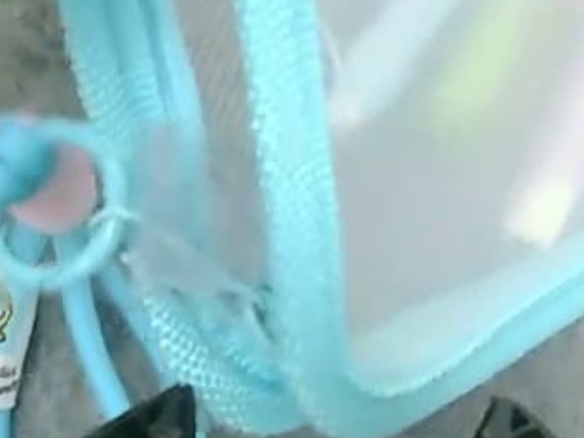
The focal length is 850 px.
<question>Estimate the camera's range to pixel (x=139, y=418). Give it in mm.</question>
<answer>121 mm</answer>
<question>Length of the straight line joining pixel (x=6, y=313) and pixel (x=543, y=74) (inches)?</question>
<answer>5 in</answer>
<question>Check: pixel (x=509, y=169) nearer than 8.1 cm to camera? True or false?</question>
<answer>false</answer>
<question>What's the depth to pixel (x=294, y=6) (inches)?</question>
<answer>4 in</answer>
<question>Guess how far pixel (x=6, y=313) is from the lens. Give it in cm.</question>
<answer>16 cm</answer>
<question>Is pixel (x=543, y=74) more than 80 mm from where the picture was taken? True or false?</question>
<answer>true</answer>
